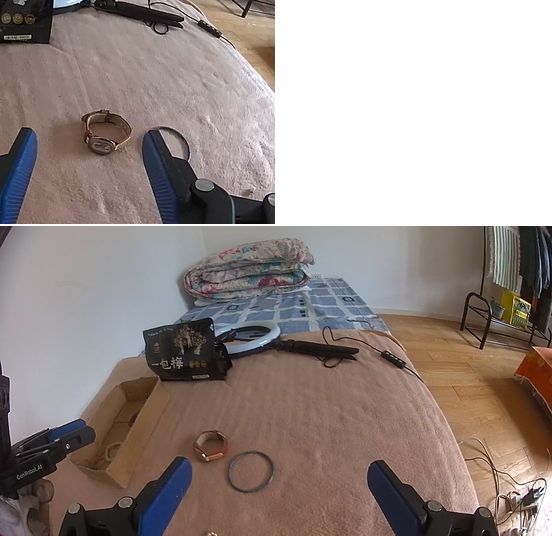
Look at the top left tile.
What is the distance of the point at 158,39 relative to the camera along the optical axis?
1.733ft

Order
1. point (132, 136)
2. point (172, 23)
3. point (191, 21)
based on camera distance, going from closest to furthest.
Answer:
point (132, 136) → point (172, 23) → point (191, 21)

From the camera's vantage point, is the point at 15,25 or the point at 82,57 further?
the point at 82,57

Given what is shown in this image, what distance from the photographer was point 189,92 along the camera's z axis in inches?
17.30

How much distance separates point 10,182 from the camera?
75 mm

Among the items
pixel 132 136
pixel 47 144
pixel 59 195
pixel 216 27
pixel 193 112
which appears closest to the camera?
pixel 59 195

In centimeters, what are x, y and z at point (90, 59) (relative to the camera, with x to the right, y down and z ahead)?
(-7.9, -8.7, 41.8)

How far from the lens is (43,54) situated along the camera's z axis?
0.391 metres

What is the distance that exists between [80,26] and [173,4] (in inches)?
12.59

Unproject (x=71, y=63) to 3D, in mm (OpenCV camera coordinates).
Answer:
(-106, -78, 398)

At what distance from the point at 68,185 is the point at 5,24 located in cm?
27.2

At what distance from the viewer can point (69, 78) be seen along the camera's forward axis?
0.375 metres

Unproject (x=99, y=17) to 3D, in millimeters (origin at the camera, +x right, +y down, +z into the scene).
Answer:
(-79, -201, 519)

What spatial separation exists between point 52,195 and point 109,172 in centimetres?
7.2

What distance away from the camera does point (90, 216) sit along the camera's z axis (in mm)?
256

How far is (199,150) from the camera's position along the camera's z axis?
1.192 ft

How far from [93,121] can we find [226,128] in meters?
0.219

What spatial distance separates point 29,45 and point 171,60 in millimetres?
267

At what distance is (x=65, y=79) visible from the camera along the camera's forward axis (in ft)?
1.214

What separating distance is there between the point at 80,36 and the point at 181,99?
215 millimetres

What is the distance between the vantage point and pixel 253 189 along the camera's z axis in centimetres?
34.4

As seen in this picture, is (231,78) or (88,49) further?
(231,78)

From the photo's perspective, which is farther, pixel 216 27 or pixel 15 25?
pixel 216 27
